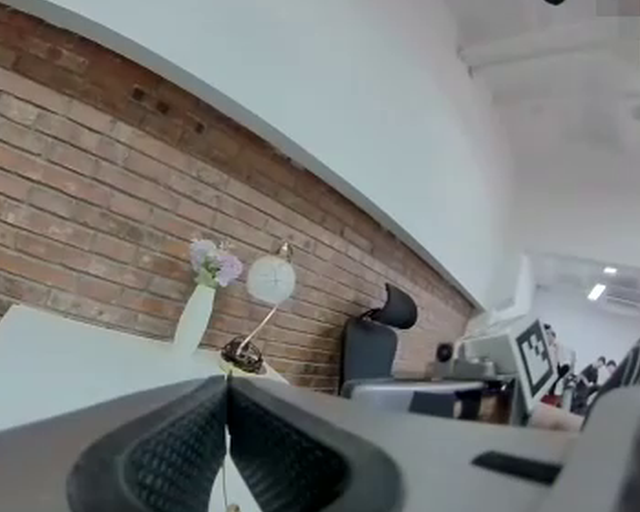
Query: Is the surface at 172,75 farther from the camera than the surface at 324,381, or is it the other way around?
1) the surface at 324,381
2) the surface at 172,75
Result: 1) the surface at 324,381
Query: Camera-to-surface at 426,103 range?
1) 1.33m
2) 0.69m
Result: 1) 1.33m
Query: checking depth order, the surface at 381,275 or the surface at 255,461 nearer the camera?
1) the surface at 255,461
2) the surface at 381,275
Result: 1) the surface at 255,461
Query: For this image, determine the depth of the surface at 426,174.
1) 2.98m
2) 1.38m
Result: 2) 1.38m
